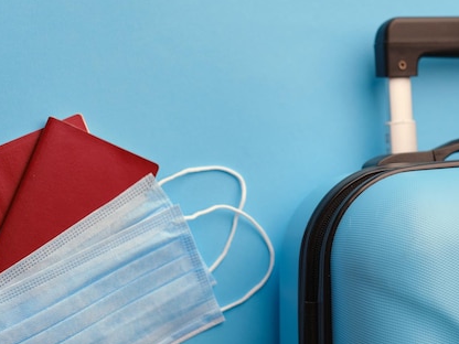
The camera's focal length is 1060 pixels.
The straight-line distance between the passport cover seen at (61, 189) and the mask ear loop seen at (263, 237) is 15 centimetres.
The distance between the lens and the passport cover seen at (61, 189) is 73 centimetres.
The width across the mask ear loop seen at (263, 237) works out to 7 centimetres.
